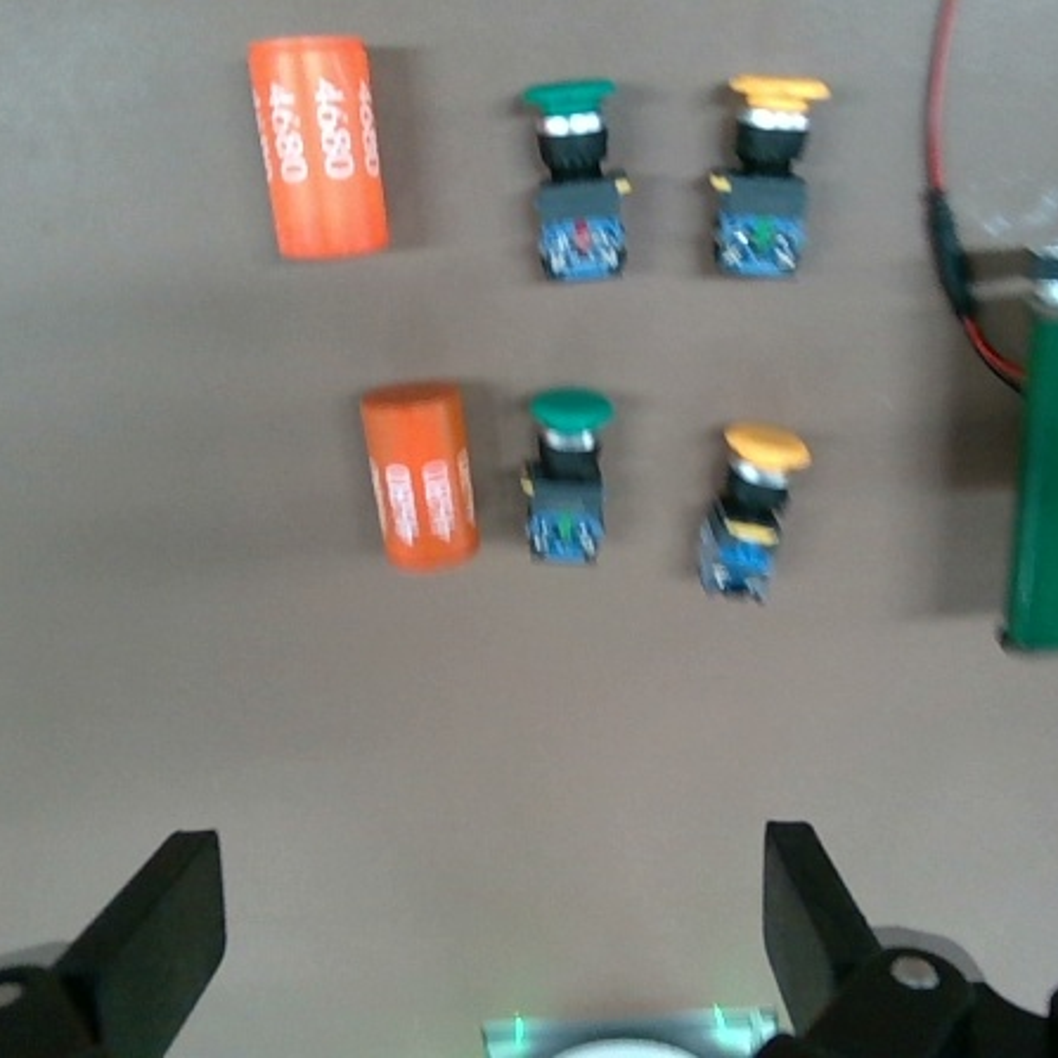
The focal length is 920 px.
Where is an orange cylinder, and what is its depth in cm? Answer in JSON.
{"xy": [315, 112], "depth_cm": 35.1}
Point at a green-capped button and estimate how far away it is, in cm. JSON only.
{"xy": [562, 408], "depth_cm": 41.5}
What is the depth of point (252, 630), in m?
0.487
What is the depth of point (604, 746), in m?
0.514
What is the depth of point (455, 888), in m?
0.555
